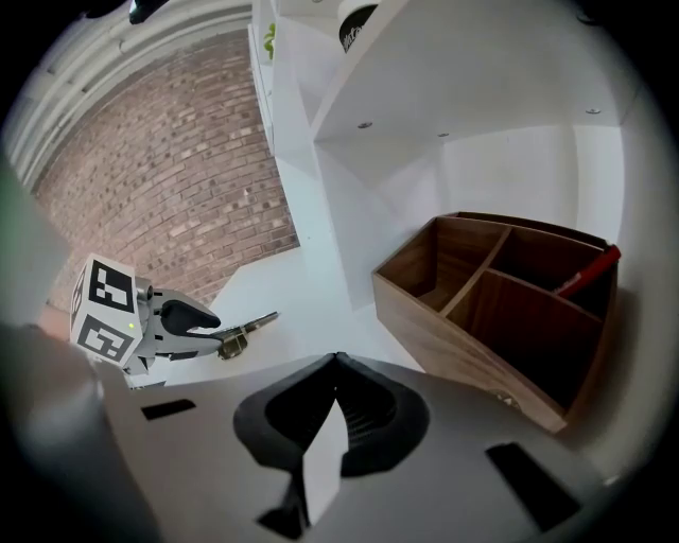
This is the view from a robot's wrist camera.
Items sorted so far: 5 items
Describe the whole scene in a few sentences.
A fisheye view shows dark gripper fingers at the bottom holding a thin white piece. On the right, a wooden box with compartments sits in a white shelf unit, with a red item poking out of it. On the left, a second gripper carrying a cube with black-and-white markers is near a metallic item, with a brick wall behind.
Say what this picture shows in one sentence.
A wrist or hand-held gripper camera looks at a white shelf unit holding a wooden box with compartments, with another gripper and a brick wall to the left.
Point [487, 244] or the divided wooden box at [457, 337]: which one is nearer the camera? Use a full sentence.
Between point [487, 244] and the divided wooden box at [457, 337], the lens is nearest to the divided wooden box at [457, 337].
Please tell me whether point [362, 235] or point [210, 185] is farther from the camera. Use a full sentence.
Seen from the camera, of point [362, 235] and point [210, 185] the further one is point [210, 185].
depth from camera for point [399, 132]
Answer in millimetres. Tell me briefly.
Point [399, 132] lies at roughly 156 millimeters from the camera.
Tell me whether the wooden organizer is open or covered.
The wooden organizer is open at the top.
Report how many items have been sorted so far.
So far, 5 items have been sorted.
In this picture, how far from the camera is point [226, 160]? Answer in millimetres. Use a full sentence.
Seen from the camera, point [226, 160] lies at a depth of 667 millimeters.
